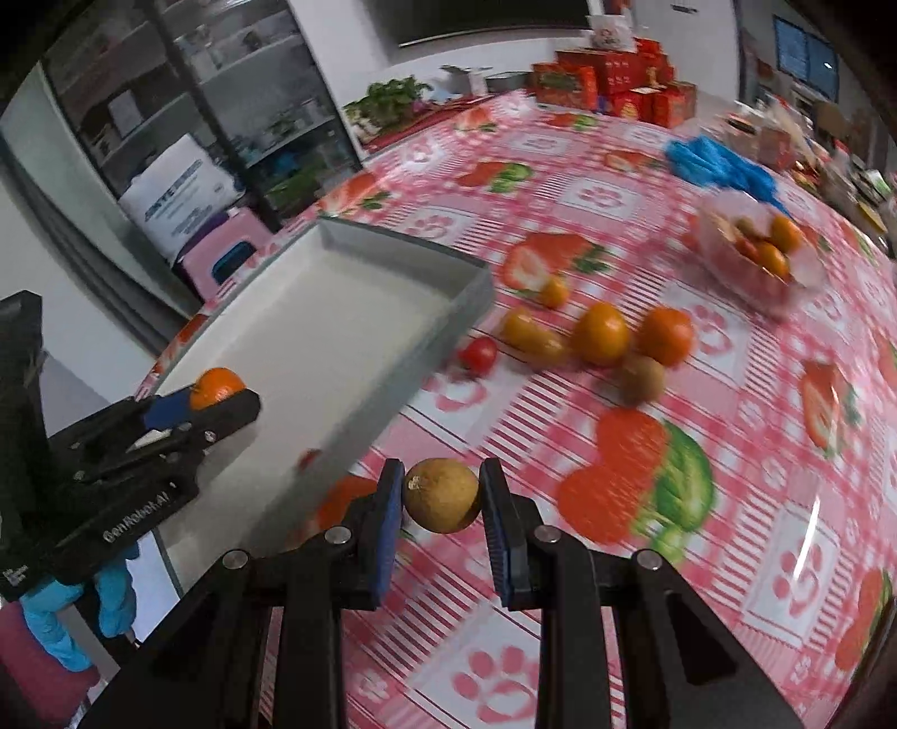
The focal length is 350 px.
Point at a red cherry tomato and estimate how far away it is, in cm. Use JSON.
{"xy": [477, 358], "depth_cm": 19.5}
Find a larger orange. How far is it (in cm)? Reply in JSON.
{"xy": [665, 337], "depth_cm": 15.9}
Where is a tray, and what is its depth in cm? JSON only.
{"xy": [343, 322], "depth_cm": 25.9}
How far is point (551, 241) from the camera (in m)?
0.26
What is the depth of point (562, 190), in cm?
29.6
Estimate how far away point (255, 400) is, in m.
0.16
